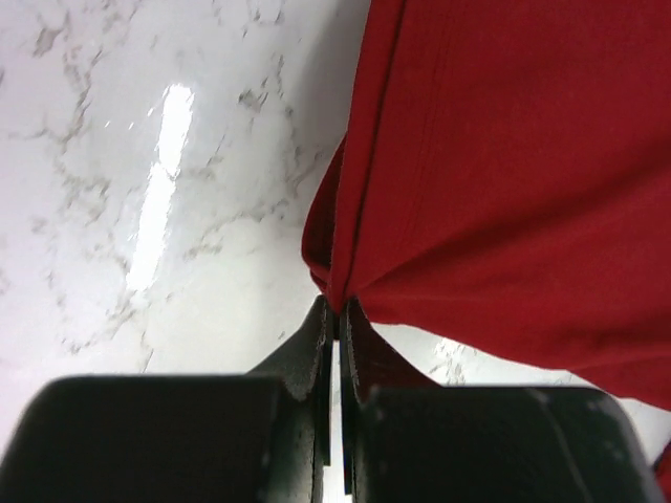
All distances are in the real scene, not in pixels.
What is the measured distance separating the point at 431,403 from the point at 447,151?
158 mm

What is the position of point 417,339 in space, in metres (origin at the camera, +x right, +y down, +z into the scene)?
(0.041, 0.046, 0.221)

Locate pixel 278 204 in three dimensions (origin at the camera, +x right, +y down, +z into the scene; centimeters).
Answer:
(-2.8, -2.1, 18.1)

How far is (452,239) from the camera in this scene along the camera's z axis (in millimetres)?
186

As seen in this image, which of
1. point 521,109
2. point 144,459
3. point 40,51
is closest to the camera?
point 144,459

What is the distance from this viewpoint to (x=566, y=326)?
0.729 ft

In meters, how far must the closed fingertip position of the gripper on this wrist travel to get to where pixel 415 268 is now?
0.05

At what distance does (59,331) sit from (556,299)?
240 millimetres

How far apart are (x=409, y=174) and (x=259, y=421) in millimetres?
151

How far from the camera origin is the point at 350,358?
8.8 centimetres

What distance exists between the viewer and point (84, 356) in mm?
189

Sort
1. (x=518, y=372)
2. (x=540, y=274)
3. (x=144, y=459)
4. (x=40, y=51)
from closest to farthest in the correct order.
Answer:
(x=144, y=459)
(x=40, y=51)
(x=540, y=274)
(x=518, y=372)

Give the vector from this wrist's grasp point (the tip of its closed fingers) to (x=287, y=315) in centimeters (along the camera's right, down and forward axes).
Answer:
(-2.5, 1.2, 5.2)

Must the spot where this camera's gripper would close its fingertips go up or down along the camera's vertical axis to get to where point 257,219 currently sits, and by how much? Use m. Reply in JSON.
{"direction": "up", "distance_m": 0.034}

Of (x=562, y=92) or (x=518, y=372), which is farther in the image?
(x=518, y=372)

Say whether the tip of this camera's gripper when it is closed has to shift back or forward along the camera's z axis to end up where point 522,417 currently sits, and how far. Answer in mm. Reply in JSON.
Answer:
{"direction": "back", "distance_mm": 118}

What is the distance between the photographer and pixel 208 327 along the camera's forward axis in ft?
0.64

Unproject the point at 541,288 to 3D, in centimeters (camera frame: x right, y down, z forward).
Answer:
(10.0, 1.8, 20.5)

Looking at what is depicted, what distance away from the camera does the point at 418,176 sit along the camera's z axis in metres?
0.17

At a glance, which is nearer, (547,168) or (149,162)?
(149,162)

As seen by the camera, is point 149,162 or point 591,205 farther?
point 591,205

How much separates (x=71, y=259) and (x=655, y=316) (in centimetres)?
30.0

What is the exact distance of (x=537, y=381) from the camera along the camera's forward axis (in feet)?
0.82

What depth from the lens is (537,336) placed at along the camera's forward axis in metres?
0.22

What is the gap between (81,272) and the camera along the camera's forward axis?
0.17m

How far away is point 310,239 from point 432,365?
10.8cm
